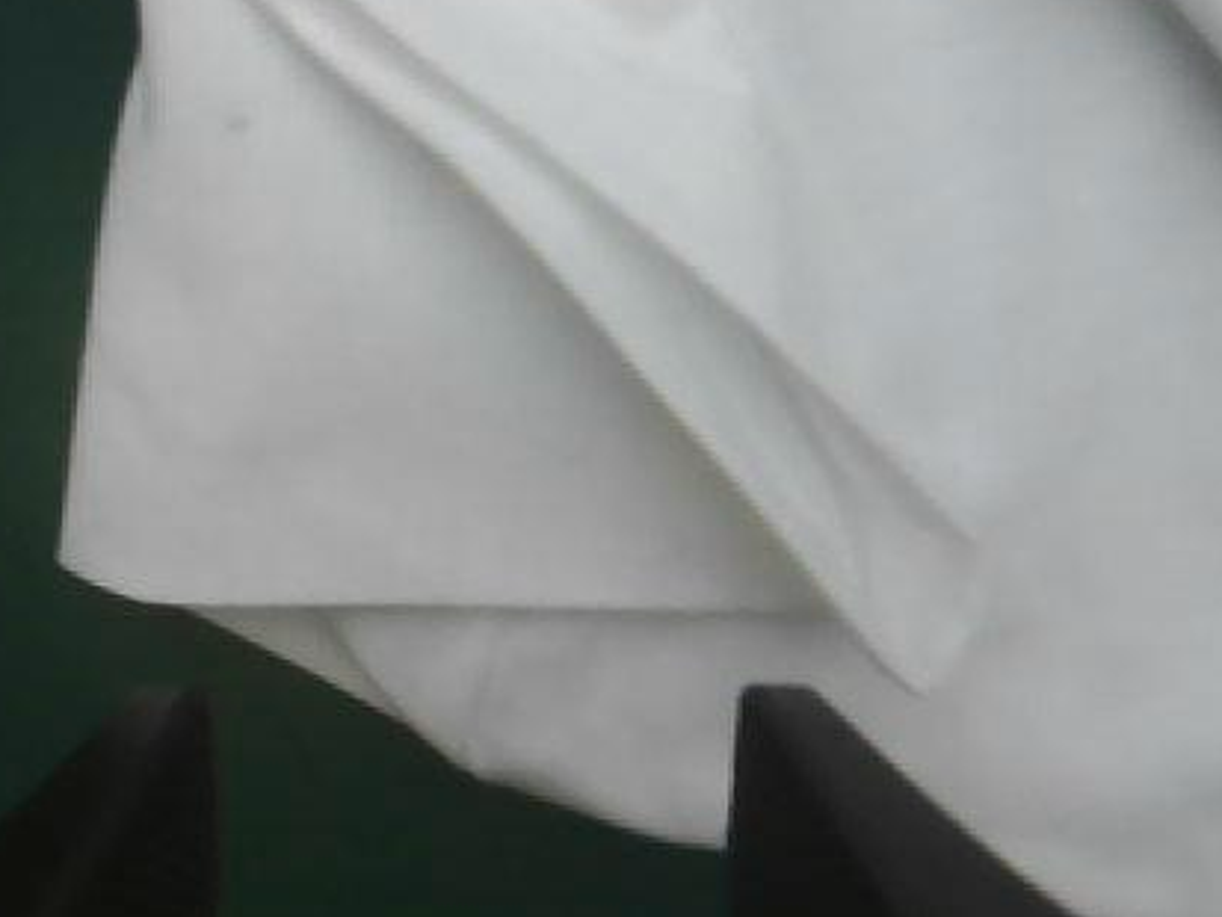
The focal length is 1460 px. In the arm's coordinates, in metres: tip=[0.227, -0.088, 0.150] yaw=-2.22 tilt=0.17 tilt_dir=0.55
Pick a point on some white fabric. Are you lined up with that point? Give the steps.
White fabric: at (720, 229)
Spot straight below the gripper: (561, 504)
Gap right in the picture ≈ 0.018 m
Gap up in the picture ≈ 0.035 m
Picture right, in the arm's axes = (cos(yaw), sin(yaw)) = (cos(-2.22), sin(-2.22)) = (-0.605, -0.797)
Picture up, in the arm's axes = (-sin(yaw), cos(yaw)) = (0.797, -0.605)
Move = gap right × picture right + gap up × picture up = 0.018 × (-0.605, -0.797) + 0.035 × (0.797, -0.605) = (0.017, -0.036) m
Target = tip + move = (0.227, -0.088) + (0.017, -0.036) = (0.244, -0.124) m
Length of the move = √(0.017² + (-0.036)²) = 0.040 m
Lined up (within 0.02 m)? 0.040 ≥ 0.02, so no
